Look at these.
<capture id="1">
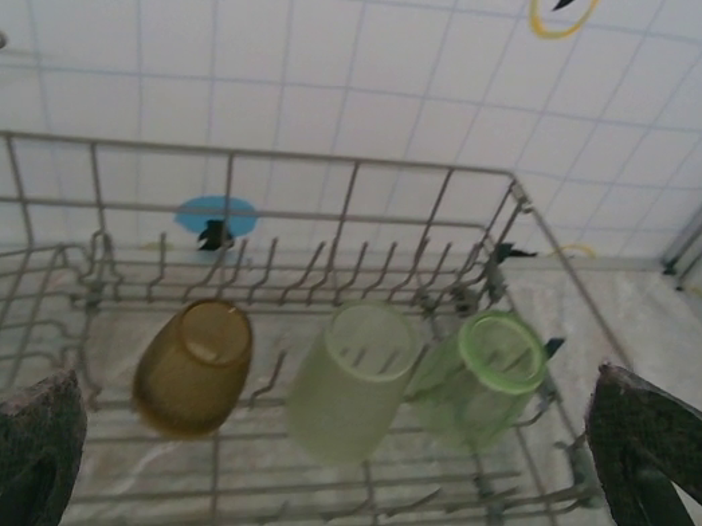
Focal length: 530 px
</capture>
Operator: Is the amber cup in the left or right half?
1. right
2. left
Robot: 2. left
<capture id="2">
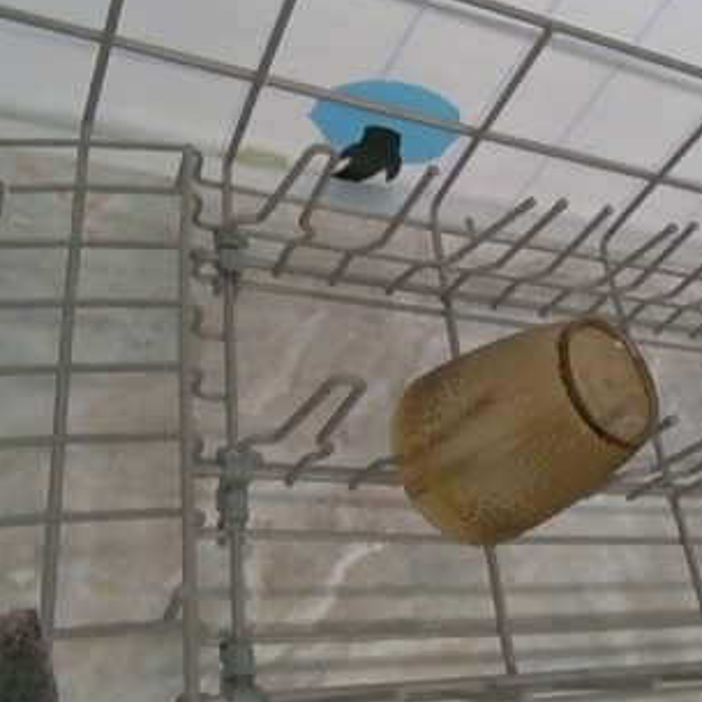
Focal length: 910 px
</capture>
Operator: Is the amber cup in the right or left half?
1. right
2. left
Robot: 1. right
